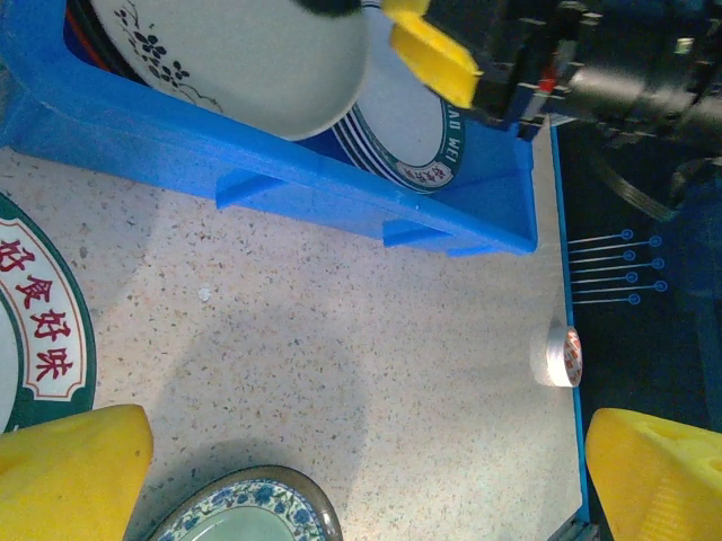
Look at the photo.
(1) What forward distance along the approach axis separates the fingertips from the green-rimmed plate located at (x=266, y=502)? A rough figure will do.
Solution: 10 centimetres
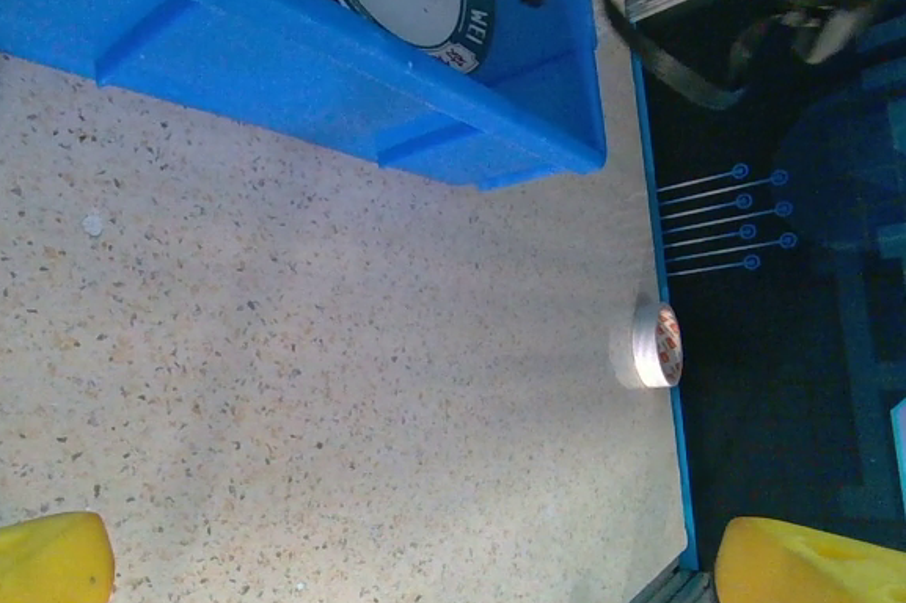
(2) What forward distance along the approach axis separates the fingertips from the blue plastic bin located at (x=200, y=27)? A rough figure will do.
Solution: 14 centimetres
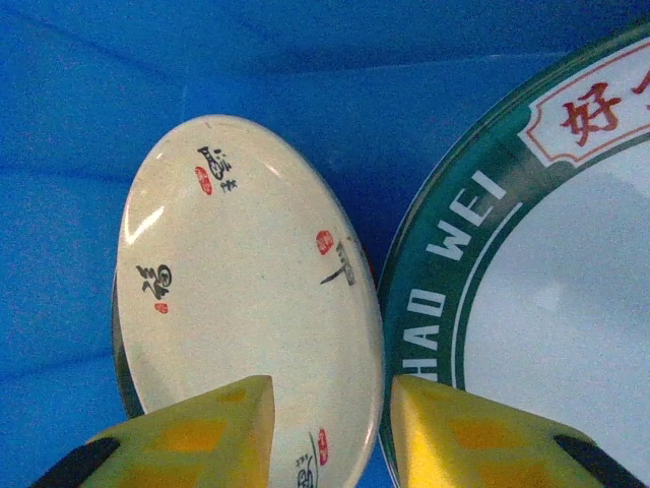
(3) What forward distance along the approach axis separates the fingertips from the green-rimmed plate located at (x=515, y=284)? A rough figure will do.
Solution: 4 centimetres
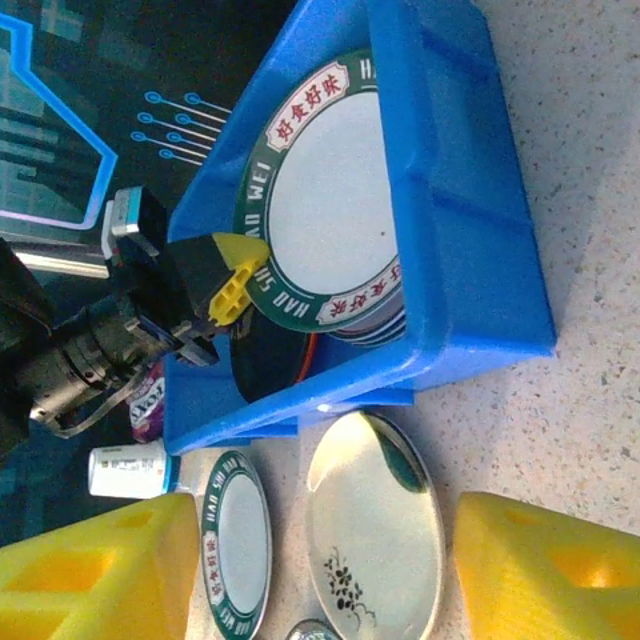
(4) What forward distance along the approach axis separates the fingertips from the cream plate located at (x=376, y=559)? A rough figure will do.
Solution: 17 centimetres
